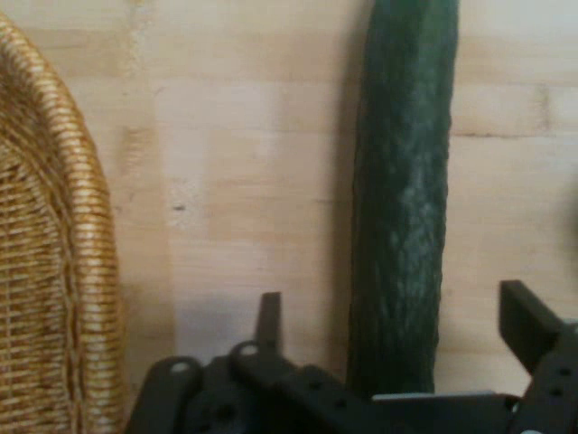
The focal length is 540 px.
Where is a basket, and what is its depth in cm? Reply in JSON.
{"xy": [60, 327], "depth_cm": 23.6}
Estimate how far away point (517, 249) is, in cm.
23.8
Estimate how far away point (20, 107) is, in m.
0.24
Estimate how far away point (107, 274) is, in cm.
17.5
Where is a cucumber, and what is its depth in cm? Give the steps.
Pixel: (400, 178)
Opposite edges: (354, 195), (445, 201)
Span in pixels = sqrt((445 - 354)^2 + (201 - 195)^2) = 91 px
Physical span: about 3.4 cm
Distance from the camera = focal length * physical span / span in pixels = 540 * 3.4 / 91 = 20.2 cm
